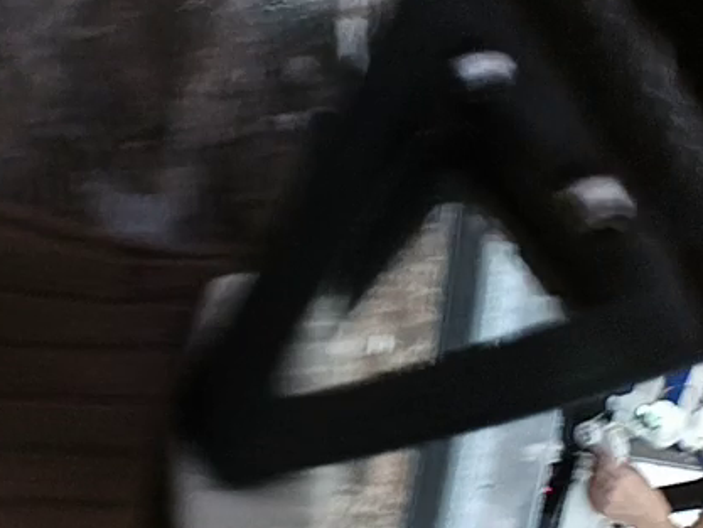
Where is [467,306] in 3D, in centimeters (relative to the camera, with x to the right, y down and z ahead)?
(5.1, 1.8, 24.8)

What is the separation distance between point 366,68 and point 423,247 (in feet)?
0.384

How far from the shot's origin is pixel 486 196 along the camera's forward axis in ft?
0.273

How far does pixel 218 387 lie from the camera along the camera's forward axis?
0.089 metres

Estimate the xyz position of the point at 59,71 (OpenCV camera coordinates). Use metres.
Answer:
(-0.038, -0.026, 0.068)

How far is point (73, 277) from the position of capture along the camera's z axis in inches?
2.86

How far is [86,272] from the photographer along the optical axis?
0.075m

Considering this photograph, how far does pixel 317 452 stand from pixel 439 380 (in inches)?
0.83

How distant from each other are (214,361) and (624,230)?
2.52 inches

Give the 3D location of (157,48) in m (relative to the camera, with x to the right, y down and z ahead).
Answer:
(-0.030, -0.034, 0.083)

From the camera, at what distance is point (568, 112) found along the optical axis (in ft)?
0.228

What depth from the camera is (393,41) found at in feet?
0.266

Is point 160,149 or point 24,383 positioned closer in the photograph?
point 24,383

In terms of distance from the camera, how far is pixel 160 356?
8.9cm

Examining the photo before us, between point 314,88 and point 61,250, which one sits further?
point 314,88

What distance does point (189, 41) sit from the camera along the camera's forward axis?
9.0 cm

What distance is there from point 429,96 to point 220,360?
2.03 inches

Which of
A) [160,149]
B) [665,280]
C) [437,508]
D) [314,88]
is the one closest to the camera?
[665,280]

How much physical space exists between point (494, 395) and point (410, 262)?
4.43 inches

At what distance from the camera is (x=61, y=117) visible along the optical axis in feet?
0.226

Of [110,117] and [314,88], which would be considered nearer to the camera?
[110,117]

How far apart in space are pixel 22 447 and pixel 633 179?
8.4 centimetres

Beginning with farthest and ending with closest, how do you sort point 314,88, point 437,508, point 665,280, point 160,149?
point 437,508, point 314,88, point 160,149, point 665,280
